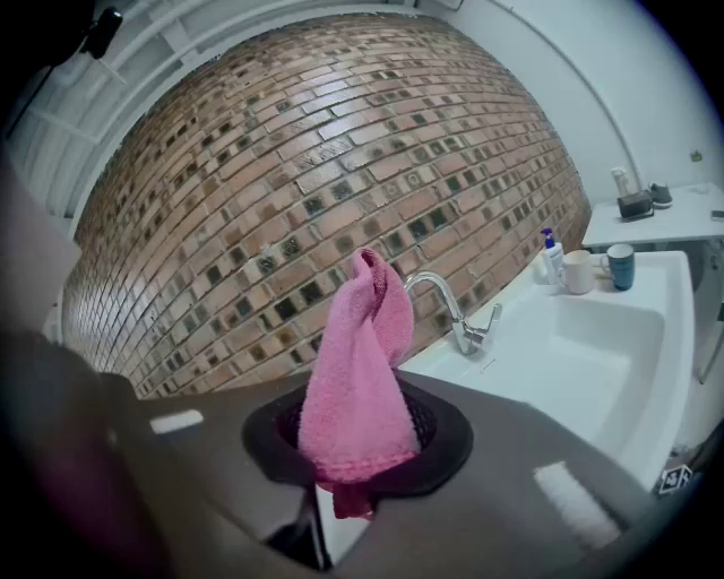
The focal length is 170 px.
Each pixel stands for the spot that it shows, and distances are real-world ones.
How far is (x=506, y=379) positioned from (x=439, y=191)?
488 millimetres

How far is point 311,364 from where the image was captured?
0.412 metres

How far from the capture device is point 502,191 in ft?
1.390

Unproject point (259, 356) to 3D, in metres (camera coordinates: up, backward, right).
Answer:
(-0.191, -0.397, -0.275)

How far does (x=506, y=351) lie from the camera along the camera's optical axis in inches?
12.81

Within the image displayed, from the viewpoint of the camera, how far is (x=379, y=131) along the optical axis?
37.9 centimetres

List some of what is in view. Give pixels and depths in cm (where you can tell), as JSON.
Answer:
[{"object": "white mug", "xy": [580, 271]}, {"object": "blue cup", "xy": [620, 265]}, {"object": "blue-capped white bottle", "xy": [550, 258]}, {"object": "fuzzy pink cloth", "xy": [359, 361]}, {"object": "white rectangular sink", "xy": [589, 352]}, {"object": "brown brick wall", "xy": [284, 192], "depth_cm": 37.0}]

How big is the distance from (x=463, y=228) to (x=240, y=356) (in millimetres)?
708

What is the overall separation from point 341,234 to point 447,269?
0.288 m

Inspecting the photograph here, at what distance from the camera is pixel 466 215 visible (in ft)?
1.371

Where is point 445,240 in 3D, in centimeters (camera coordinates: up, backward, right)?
(11.9, -41.7, 21.7)

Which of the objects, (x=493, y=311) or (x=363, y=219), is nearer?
(x=493, y=311)

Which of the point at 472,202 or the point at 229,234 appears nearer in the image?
the point at 229,234

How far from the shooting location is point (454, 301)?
1.171 feet

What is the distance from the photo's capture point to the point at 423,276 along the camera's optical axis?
0.334 m

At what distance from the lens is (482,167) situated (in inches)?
16.21

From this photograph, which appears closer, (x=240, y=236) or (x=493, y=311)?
(x=493, y=311)

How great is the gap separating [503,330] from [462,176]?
1.461 ft
